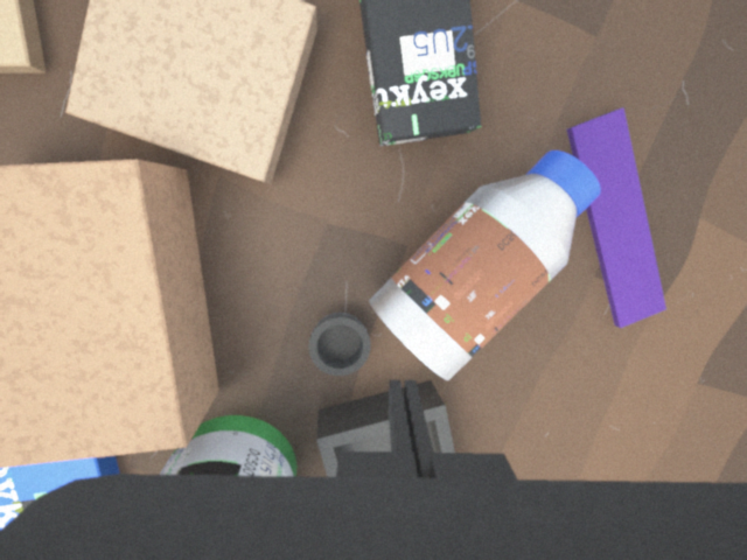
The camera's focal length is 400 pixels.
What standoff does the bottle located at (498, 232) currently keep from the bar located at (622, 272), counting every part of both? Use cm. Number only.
1.8
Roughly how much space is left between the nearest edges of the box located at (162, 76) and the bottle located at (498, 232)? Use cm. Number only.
7.0
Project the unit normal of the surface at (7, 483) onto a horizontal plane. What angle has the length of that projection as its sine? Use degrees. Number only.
0
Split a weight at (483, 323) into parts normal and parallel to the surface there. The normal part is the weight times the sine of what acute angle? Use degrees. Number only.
69
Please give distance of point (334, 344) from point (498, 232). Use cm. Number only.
10.1
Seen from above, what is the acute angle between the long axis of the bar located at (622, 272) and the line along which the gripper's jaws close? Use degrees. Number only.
68
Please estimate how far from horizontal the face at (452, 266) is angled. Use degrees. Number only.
40
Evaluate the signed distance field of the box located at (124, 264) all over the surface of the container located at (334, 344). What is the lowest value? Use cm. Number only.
5.0
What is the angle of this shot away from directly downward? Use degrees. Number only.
13
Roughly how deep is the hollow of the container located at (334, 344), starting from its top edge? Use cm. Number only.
1.0
